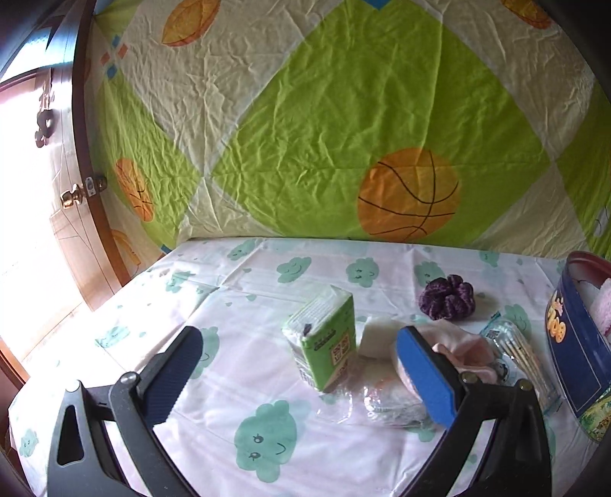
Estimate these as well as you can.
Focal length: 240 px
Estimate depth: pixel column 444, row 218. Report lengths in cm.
It's about 28.8 cm away.
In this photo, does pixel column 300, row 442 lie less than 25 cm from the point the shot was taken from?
yes
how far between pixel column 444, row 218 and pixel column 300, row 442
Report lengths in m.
0.325 m
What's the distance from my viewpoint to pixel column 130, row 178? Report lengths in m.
Around 0.415 m.
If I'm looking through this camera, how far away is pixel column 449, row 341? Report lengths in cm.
The camera is 12.8 cm from pixel column 449, row 341.
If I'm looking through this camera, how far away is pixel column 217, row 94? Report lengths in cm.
27.1 cm from the camera.
